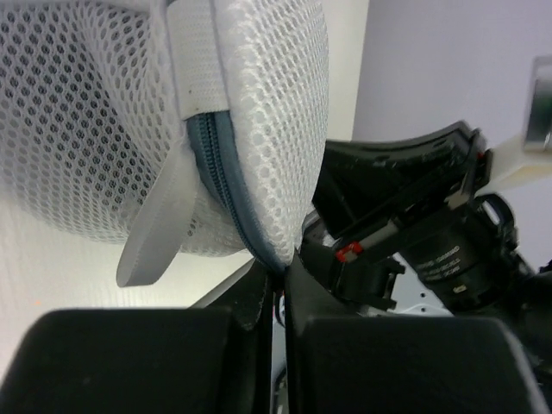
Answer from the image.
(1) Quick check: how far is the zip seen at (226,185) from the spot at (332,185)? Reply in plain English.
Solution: Between the zip seen at (226,185) and the spot at (332,185), the distance is 14.7 cm.
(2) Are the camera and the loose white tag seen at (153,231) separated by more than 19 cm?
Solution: No.
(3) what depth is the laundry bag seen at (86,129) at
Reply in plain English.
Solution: In camera coordinates, the laundry bag seen at (86,129) has a depth of 12.9 cm.
